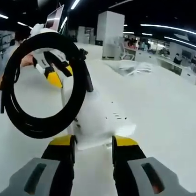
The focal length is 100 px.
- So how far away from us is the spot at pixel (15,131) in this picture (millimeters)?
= 120
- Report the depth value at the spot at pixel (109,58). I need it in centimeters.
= 422
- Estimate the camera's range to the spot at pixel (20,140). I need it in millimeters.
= 111
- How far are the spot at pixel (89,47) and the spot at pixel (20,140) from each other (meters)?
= 2.03
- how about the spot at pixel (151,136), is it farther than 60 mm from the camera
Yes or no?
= Yes
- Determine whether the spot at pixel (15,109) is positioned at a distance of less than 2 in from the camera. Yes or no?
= No
